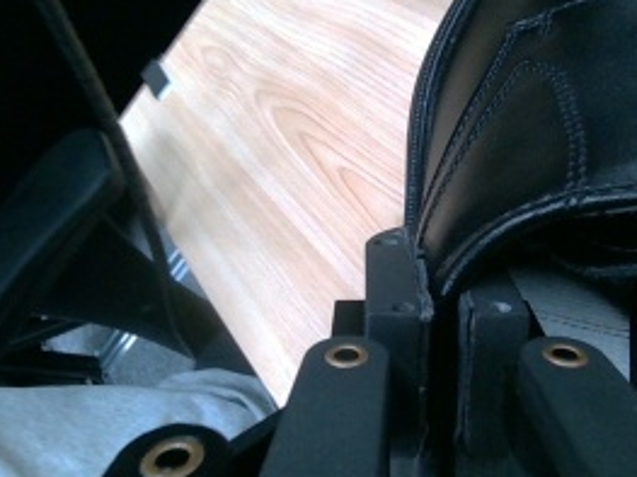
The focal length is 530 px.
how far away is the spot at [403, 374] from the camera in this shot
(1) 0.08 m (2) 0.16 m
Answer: 1
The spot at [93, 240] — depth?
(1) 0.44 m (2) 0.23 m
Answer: 1
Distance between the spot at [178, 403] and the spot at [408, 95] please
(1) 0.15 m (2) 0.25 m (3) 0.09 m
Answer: 2
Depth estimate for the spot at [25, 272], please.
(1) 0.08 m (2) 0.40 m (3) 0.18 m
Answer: 2
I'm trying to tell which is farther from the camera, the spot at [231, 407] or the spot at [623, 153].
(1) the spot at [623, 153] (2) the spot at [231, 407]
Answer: 2
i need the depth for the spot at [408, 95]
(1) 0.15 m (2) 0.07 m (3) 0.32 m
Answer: 3
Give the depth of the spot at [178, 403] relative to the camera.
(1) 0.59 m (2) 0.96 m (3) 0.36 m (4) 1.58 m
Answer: 3
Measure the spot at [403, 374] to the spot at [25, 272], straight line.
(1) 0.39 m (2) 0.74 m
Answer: 1
